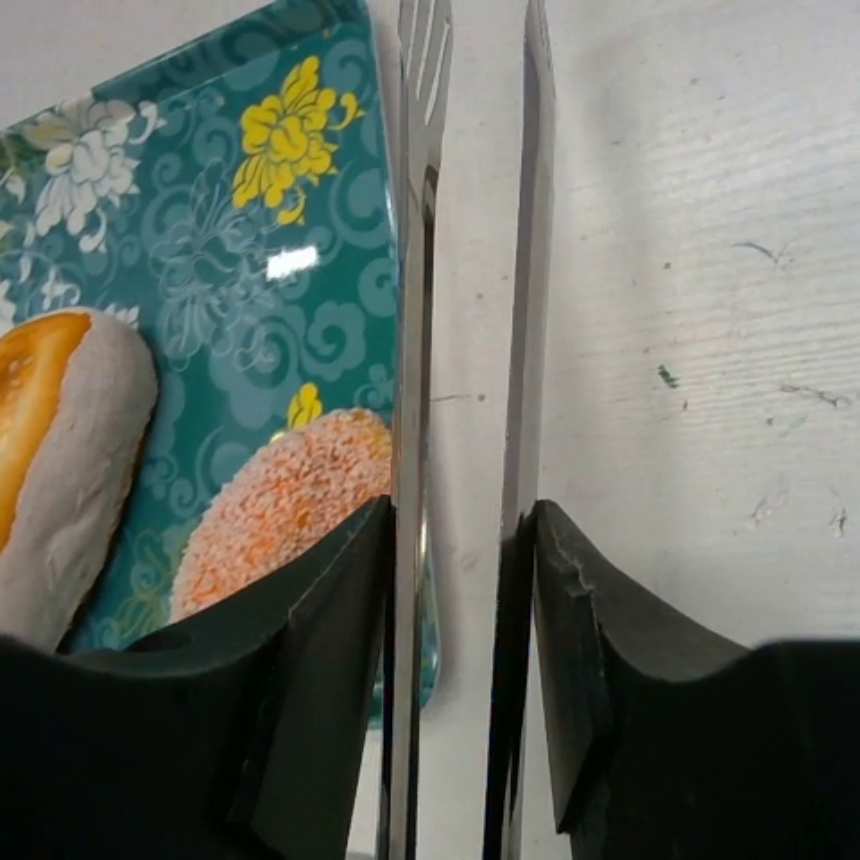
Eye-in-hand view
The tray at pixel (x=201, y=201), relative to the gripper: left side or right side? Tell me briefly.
My answer: left.
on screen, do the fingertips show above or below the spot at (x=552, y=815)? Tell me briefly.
The fingertips appear above the spot at (x=552, y=815) in the image.
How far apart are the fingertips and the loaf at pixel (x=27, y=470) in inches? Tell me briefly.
8 in away.
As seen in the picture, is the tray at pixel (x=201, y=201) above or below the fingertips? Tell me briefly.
The tray at pixel (x=201, y=201) appears above the fingertips in the picture.
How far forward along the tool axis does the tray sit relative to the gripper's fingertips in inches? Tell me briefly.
About 7 in.
